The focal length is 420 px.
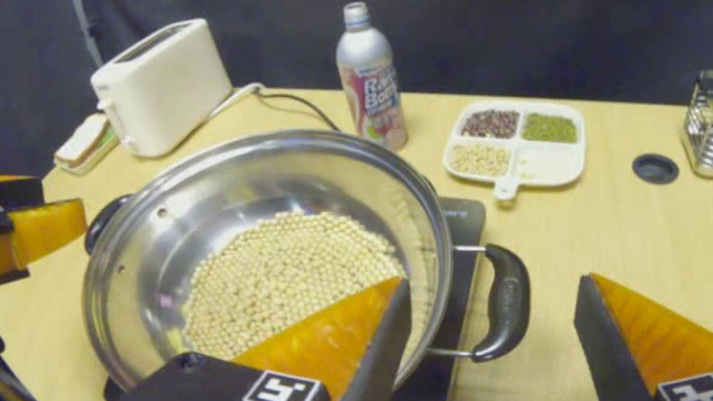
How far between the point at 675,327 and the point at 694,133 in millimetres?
377

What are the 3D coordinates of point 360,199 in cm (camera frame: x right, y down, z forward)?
(0.3, 0.0, 29.7)

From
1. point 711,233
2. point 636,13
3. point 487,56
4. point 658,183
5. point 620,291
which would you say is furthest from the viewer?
point 487,56

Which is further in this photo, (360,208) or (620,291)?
(360,208)

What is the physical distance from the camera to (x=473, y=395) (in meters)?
0.26

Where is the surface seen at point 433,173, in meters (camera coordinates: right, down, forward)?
(0.087, -0.035, 0.455)

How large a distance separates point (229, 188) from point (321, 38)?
450mm

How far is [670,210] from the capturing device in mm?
313

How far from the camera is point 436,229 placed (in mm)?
217

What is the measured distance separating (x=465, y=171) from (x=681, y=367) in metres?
0.36

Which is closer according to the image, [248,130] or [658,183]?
[658,183]

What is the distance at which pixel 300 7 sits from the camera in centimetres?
64.2

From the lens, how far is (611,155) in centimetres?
38.7

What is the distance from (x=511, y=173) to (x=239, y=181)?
0.864ft

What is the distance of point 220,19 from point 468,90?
522mm

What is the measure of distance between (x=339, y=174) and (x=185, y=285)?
0.18 metres

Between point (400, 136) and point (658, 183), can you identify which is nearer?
point (658, 183)

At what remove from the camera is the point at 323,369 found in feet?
0.34

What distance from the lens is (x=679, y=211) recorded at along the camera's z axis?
0.31 metres

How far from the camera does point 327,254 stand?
307 mm

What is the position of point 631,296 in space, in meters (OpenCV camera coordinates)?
(0.086, 0.041, 0.111)

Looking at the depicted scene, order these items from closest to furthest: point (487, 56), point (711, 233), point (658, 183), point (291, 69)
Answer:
1. point (711, 233)
2. point (658, 183)
3. point (487, 56)
4. point (291, 69)

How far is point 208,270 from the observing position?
1.100 feet
